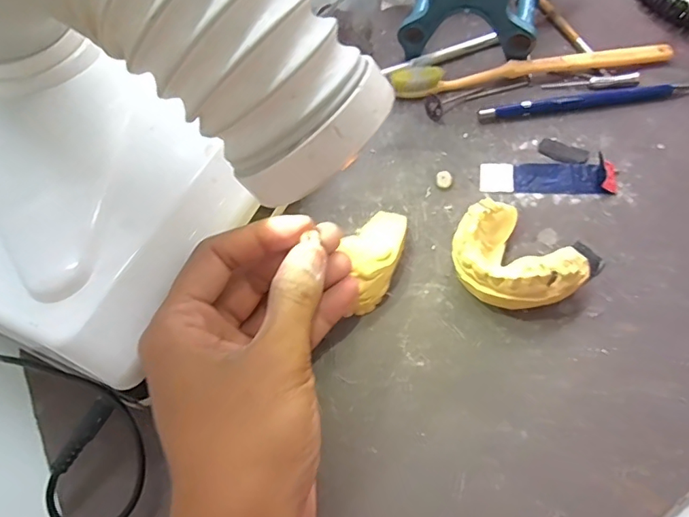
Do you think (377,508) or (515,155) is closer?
(377,508)

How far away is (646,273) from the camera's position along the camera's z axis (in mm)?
258

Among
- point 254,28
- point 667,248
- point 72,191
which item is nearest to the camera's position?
point 254,28

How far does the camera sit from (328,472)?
0.725 feet

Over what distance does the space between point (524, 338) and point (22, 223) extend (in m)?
0.242

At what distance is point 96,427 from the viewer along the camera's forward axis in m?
0.219

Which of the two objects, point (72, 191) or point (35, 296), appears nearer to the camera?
point (35, 296)

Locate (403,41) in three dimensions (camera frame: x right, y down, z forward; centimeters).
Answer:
(4.2, -15.5, 36.0)

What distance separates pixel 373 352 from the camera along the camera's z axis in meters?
0.251

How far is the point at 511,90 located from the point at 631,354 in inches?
7.63

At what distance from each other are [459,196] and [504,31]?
12.4cm

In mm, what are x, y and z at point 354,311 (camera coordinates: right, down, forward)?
(5, 27, 260)

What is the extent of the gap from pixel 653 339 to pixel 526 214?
0.090 meters

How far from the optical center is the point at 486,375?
0.778ft

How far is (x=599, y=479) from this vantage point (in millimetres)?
209

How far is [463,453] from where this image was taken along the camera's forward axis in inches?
8.63

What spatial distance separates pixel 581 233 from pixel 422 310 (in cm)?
9.9

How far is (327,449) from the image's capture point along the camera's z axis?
22.7 cm

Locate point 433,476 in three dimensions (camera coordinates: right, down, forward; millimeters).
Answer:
(38, 94, 216)

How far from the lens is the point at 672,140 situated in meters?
0.307

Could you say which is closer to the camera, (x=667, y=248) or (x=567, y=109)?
(x=667, y=248)

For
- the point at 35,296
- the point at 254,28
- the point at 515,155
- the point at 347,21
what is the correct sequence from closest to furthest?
1. the point at 254,28
2. the point at 35,296
3. the point at 515,155
4. the point at 347,21

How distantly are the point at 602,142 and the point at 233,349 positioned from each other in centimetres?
25.5
